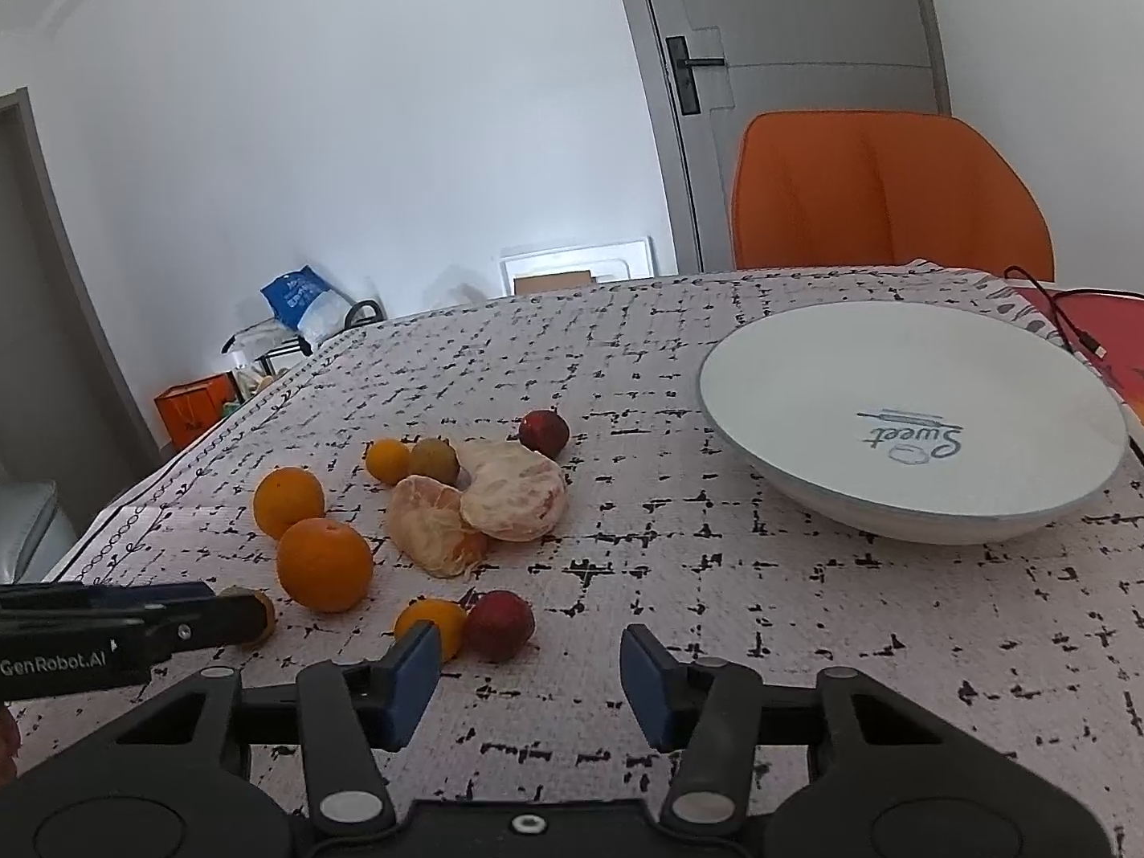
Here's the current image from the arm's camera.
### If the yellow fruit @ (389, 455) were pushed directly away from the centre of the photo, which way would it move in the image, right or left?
left

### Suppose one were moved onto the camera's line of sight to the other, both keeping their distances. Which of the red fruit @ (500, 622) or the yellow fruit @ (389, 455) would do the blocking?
the red fruit

